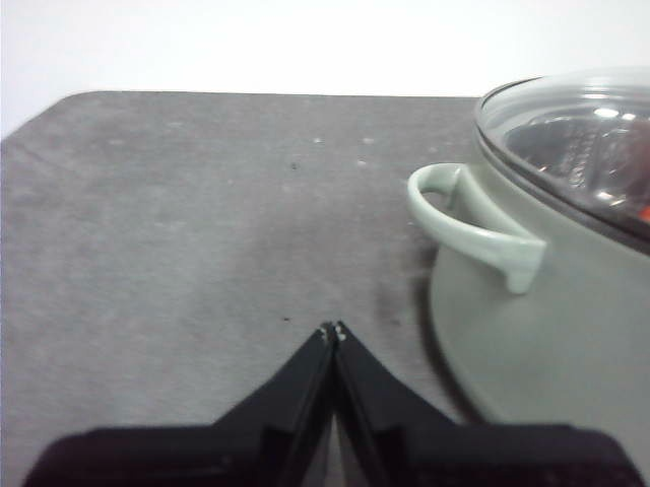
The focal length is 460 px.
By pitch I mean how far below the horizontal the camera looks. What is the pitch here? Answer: 34 degrees.
